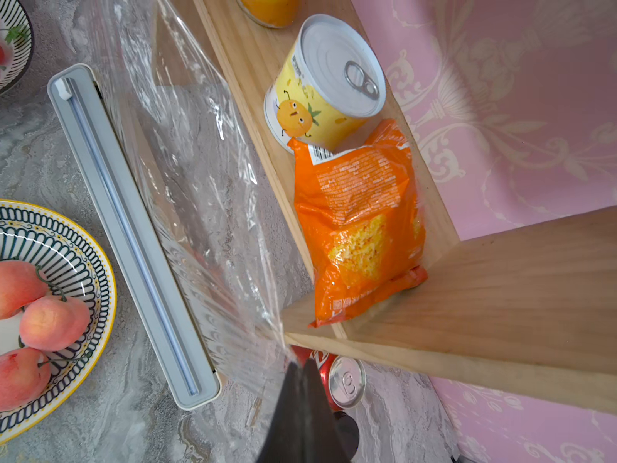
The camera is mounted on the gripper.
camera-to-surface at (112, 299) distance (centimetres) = 27
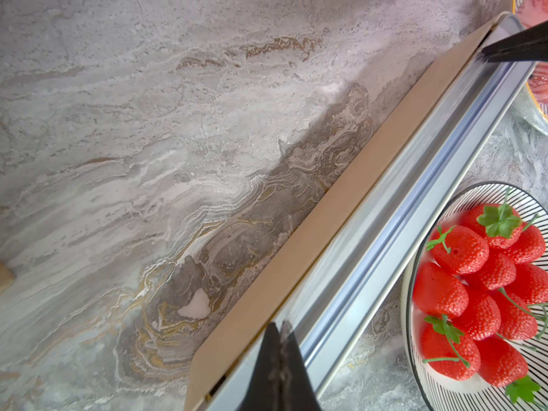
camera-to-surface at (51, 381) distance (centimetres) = 15
